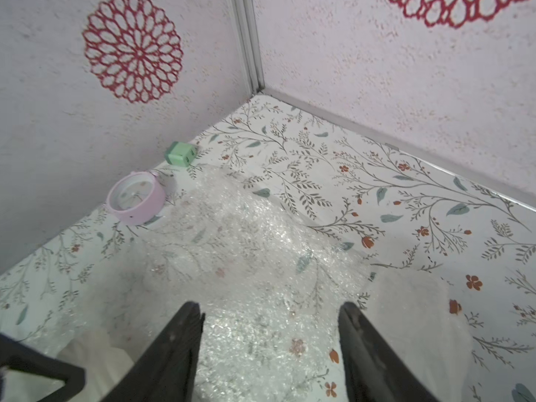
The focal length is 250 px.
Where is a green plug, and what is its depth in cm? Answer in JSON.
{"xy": [182, 152], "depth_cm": 47.4}
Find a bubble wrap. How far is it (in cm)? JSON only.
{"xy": [226, 253], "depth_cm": 35.4}
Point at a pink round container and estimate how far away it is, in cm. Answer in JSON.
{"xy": [135, 196], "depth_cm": 42.3}
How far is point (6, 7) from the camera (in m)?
0.32
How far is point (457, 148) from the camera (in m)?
0.41
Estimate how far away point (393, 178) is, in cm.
39.4
